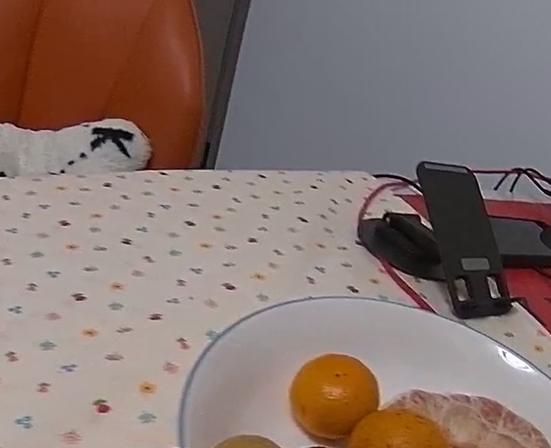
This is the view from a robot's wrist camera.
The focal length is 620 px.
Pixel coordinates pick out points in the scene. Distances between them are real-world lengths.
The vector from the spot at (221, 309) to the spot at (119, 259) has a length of 7.6 centimeters.
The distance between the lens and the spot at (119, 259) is 37.6 centimeters.
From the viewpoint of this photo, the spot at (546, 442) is 26.5 centimeters away.
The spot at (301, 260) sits 42.0 centimeters from the camera.
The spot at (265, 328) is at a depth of 28.4 centimeters.
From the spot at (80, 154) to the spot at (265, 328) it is 43.4 centimeters.
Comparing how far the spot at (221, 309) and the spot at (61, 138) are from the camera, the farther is the spot at (61, 138).
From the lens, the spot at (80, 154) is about 64.7 centimeters away.
